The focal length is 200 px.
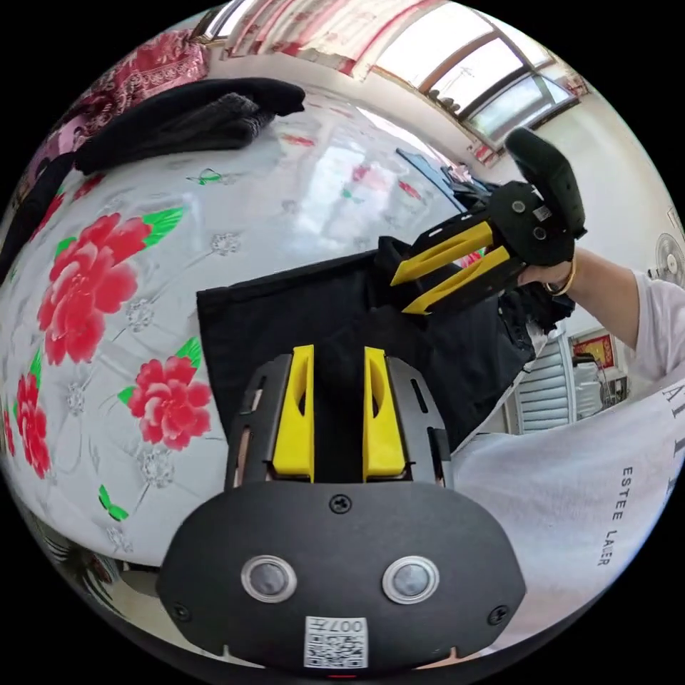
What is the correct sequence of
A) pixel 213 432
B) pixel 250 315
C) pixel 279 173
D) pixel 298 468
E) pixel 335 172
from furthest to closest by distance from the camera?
1. pixel 335 172
2. pixel 279 173
3. pixel 250 315
4. pixel 213 432
5. pixel 298 468

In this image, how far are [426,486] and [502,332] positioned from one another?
520mm

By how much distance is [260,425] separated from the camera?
7.2 centimetres

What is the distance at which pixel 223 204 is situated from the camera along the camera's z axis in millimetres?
215

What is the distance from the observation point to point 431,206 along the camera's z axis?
509 mm

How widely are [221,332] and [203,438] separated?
0.335 ft

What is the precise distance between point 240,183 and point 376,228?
0.26 metres

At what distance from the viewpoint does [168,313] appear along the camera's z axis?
0.16 metres

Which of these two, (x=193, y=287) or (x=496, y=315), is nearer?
(x=193, y=287)

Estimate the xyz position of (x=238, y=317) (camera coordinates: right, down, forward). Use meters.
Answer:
(-0.107, -0.031, 0.186)

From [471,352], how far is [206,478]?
0.41 metres

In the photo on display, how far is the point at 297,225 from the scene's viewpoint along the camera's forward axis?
258 mm

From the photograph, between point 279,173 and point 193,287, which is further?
point 279,173

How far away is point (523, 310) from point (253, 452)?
70.9cm

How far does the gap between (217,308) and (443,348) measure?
1.005 feet

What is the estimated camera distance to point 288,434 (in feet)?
0.23

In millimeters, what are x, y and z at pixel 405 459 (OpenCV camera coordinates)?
(22, 40, 64)

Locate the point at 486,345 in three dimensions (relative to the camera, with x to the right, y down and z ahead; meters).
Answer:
(0.280, -0.004, 0.337)

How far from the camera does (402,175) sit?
51.1cm

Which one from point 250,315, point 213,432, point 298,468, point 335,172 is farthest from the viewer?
point 335,172

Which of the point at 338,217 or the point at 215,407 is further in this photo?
the point at 338,217

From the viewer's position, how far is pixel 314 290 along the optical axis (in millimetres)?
228

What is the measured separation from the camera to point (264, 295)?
0.20 meters
